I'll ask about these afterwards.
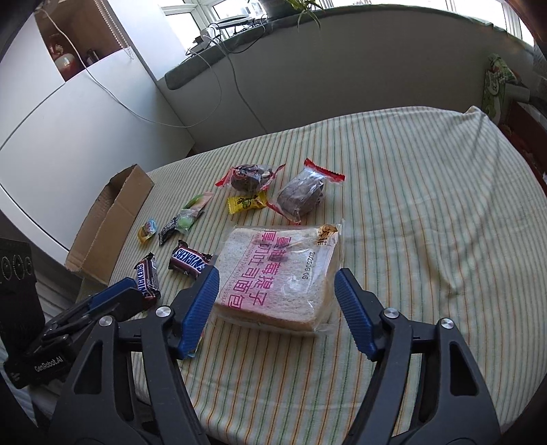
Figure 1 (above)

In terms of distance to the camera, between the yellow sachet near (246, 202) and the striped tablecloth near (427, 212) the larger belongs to the yellow sachet.
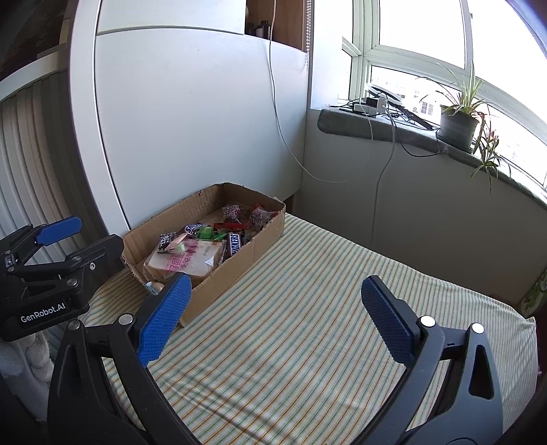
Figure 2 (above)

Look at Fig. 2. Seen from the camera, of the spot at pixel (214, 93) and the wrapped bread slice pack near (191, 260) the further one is the spot at pixel (214, 93).
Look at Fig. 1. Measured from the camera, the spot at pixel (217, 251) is 23.2 centimeters away.
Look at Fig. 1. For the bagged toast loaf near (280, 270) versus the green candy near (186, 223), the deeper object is the green candy.
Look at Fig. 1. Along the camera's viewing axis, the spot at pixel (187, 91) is 60.2 centimeters out.
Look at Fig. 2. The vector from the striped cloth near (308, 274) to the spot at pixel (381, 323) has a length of 24.0 centimeters.
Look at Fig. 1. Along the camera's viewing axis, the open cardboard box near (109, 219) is 29.3 centimeters out.
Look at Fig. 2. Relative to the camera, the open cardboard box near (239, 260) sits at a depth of 28.1 centimeters.
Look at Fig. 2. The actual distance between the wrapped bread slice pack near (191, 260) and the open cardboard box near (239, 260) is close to 6.7 centimeters.
